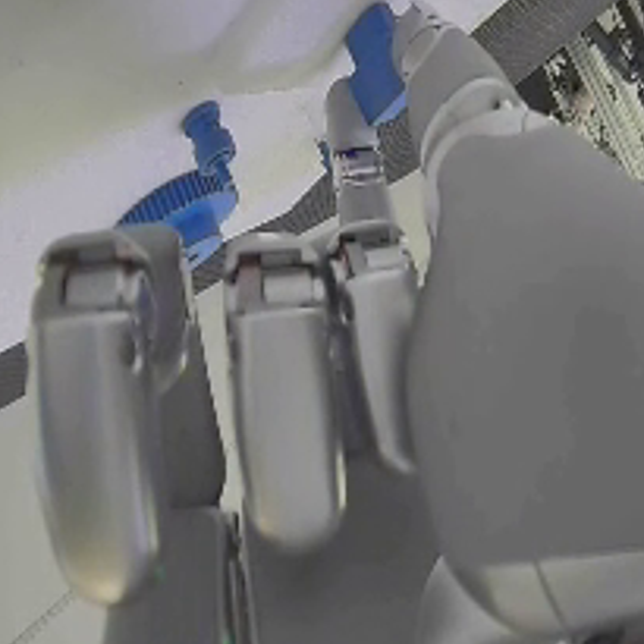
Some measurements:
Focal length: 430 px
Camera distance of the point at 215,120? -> 137 mm.
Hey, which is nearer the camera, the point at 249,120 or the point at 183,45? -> The point at 183,45.
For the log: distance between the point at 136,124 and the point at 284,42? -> 48 mm.
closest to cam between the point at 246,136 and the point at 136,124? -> The point at 136,124.
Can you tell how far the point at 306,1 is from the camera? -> 105 mm.
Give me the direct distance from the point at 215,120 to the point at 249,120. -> 25 mm.
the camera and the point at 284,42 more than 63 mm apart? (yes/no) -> Yes.
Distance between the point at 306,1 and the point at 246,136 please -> 70 mm.
